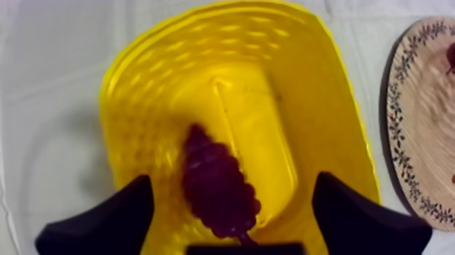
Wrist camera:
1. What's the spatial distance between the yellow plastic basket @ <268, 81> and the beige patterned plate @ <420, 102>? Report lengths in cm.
About 21.7 centimeters
